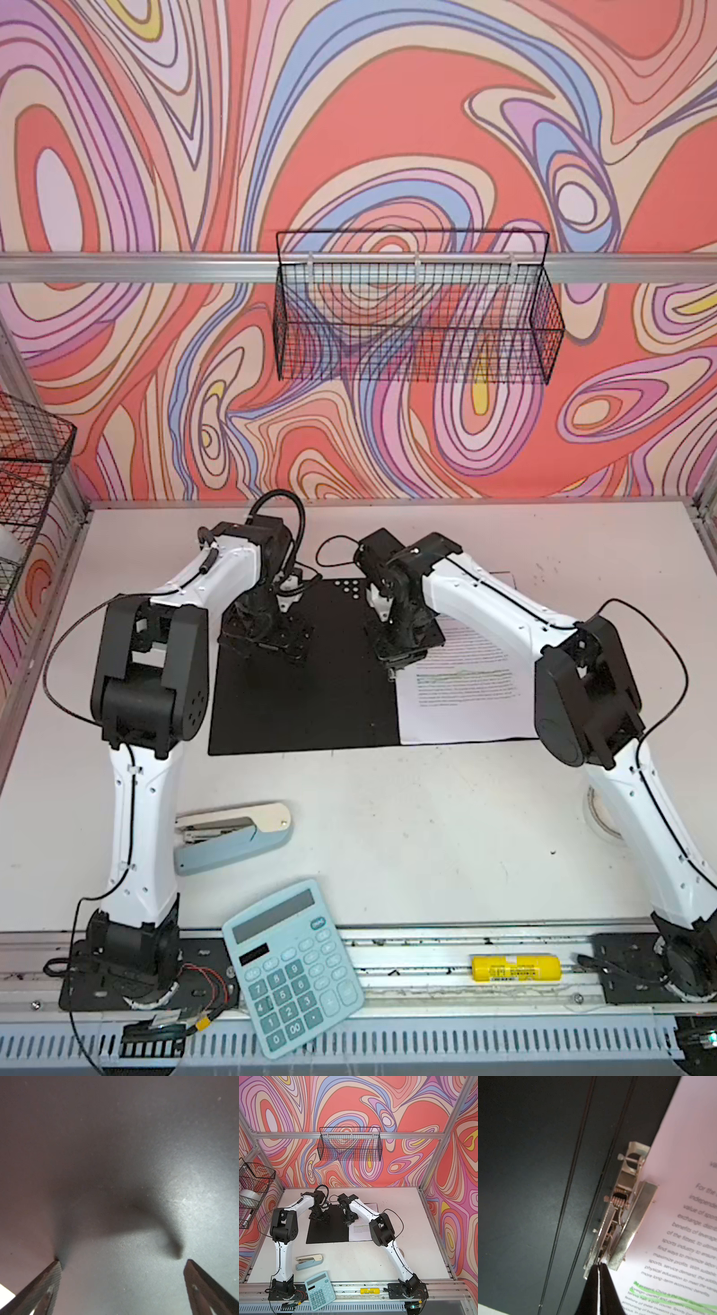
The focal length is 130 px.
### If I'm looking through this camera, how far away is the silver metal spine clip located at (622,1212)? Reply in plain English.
The distance from the camera to the silver metal spine clip located at (622,1212) is 8.9 cm.

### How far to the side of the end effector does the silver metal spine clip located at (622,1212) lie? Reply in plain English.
The off-center distance of the silver metal spine clip located at (622,1212) from the gripper centerline is 1.8 cm right.

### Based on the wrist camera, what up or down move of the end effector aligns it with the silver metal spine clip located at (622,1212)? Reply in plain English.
Viewed through the wrist-mounted camera, the silver metal spine clip located at (622,1212) is displaced vertically from the gripper's boresight by 3.7 cm up.

